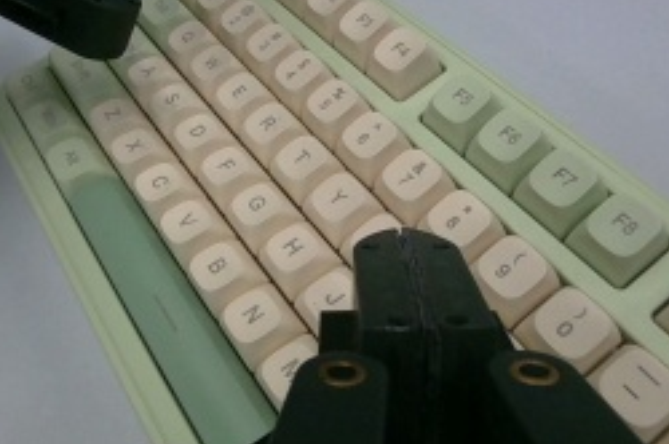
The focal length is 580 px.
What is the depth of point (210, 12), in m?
0.21
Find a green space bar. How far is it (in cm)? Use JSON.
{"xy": [226, 407], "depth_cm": 14.0}
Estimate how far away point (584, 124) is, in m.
0.20
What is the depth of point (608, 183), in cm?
14.8
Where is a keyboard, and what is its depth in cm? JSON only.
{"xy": [290, 127], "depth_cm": 18.0}
